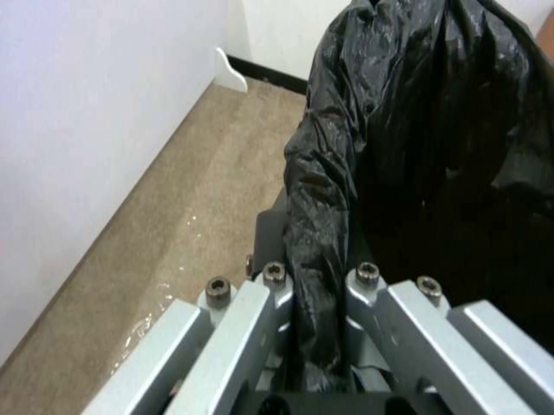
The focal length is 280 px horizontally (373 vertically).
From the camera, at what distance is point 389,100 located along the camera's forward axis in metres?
0.151

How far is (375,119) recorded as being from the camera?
5.72 inches

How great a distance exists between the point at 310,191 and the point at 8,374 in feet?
1.986

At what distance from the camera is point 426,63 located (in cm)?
16.0

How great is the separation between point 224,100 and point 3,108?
0.731m

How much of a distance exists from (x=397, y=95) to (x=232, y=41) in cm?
111.0

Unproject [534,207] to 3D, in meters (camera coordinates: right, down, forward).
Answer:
(0.150, 0.000, 0.167)

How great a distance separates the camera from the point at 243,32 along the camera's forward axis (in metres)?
1.113

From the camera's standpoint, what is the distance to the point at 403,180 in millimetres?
189

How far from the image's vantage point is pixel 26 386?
45.0 centimetres

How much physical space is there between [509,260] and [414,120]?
95 millimetres

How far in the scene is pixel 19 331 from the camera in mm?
461

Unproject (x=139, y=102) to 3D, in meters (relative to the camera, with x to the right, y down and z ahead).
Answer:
(-0.325, -0.181, 0.655)

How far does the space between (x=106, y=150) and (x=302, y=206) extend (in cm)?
59.9

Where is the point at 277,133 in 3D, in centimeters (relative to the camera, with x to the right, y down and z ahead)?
(-0.5, -19.1, 98.6)

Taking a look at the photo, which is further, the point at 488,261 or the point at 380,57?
the point at 488,261

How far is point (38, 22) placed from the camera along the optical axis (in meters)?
0.384

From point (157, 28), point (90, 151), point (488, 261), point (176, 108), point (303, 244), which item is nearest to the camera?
point (303, 244)

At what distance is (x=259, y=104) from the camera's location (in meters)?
1.075

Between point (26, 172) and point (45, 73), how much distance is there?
112 millimetres

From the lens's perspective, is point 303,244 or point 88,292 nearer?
point 303,244

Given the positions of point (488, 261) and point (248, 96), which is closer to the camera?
point (488, 261)

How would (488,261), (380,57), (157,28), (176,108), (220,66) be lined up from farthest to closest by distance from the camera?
(220,66) → (176,108) → (157,28) → (488,261) → (380,57)
